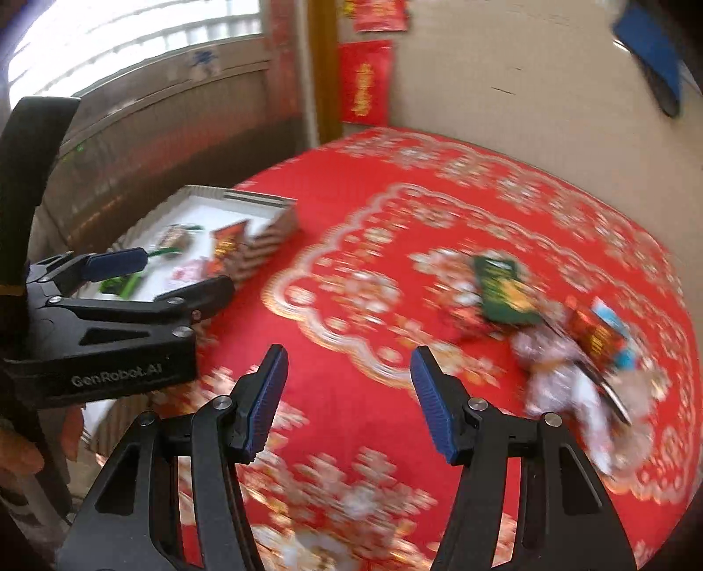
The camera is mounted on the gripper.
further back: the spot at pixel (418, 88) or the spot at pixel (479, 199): the spot at pixel (418, 88)
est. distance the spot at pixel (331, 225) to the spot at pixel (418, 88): 514 millimetres
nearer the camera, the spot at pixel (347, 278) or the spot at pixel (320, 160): the spot at pixel (347, 278)
